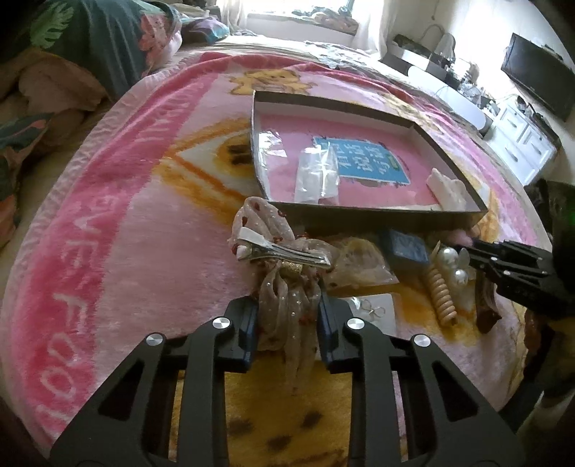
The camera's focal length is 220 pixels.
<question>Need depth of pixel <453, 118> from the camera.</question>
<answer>673 millimeters</answer>
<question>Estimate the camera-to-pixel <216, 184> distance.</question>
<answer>203 millimeters</answer>
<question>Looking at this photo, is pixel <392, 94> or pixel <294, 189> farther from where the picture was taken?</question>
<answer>pixel <392, 94></answer>
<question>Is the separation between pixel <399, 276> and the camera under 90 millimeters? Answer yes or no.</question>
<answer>no</answer>
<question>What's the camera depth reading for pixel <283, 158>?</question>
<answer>234 millimeters</answer>
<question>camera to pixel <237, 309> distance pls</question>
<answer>88 millimeters</answer>
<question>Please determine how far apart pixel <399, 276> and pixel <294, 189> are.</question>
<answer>124 millimeters</answer>
